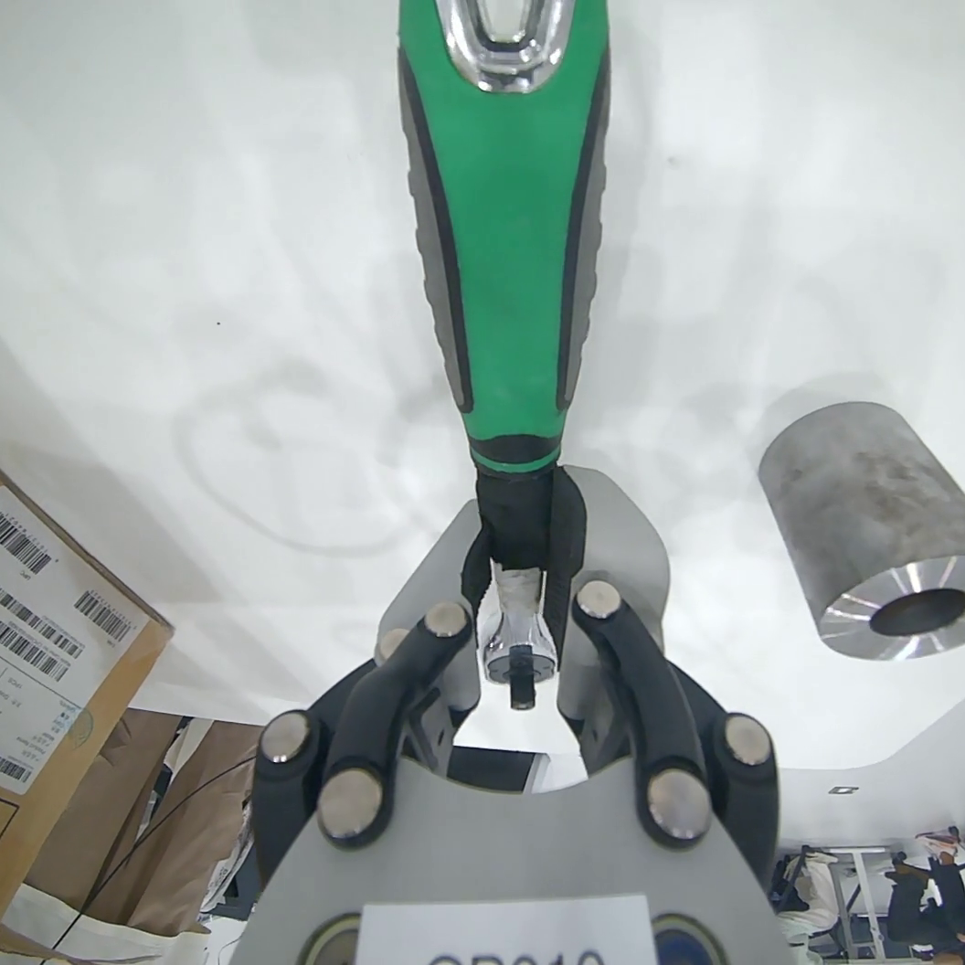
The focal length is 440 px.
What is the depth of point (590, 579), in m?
0.084
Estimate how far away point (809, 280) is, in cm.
9.1
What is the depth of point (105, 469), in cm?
16.1
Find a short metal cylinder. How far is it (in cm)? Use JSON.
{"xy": [899, 564], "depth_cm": 7.9}
